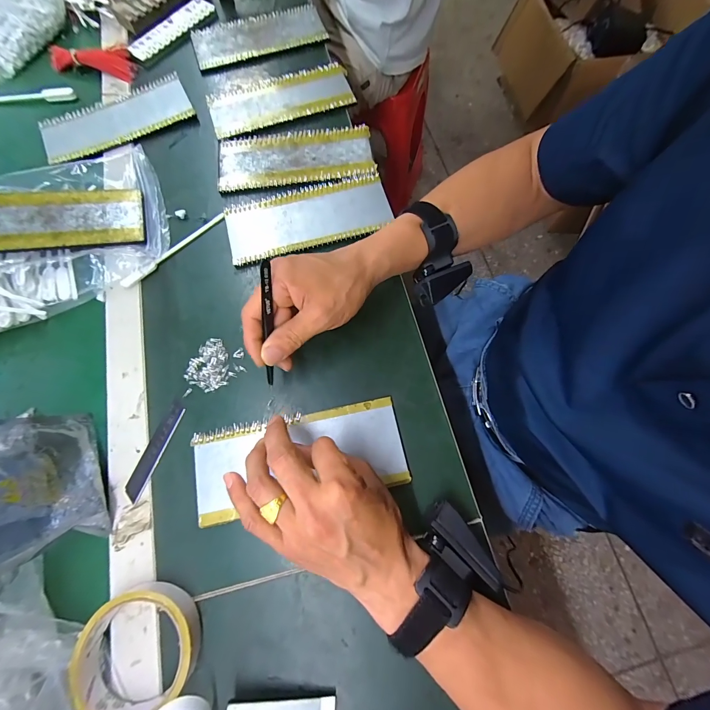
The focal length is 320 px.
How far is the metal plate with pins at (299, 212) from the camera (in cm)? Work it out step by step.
Edge pixels: (228, 239), (387, 199)
True size ≈ 20.0 cm
Size in the image = √((387 − 228)² + (239 − 199)²) = 164 px
Distance = focal length × true size / size in the image = 320 × 20.0 / 164 = 39.0 cm
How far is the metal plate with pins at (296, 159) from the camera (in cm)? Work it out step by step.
Edge pixels: (218, 167), (370, 149)
True size ≈ 20.1 cm
Size in the image = √((370 − 218)² + (167 − 149)²) = 153 px
Distance = focal length × true size / size in the image = 320 × 20.1 / 153 = 42.0 cm
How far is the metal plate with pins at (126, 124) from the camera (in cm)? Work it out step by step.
Edge pixels: (44, 147), (187, 95)
True size ≈ 21.0 cm
Size in the image = √((187 − 44)² + (147 − 95)²) = 152 px
Distance = focal length × true size / size in the image = 320 × 21.0 / 152 = 44.2 cm
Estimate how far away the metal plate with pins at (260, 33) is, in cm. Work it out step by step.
Edge pixels: (195, 51), (320, 19)
True size ≈ 19.7 cm
Size in the image = √((320 − 195)² + (51 − 19)²) = 129 px
Distance = focal length × true size / size in the image = 320 × 19.7 / 129 = 48.9 cm
